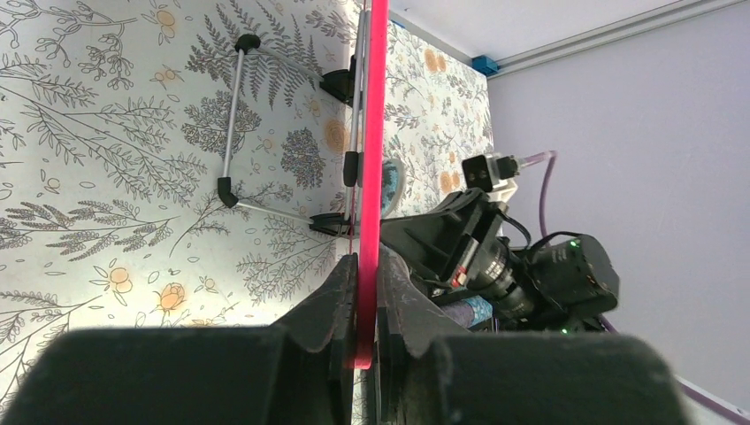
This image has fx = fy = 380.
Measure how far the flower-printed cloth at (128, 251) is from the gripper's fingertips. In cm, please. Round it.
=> 20 cm
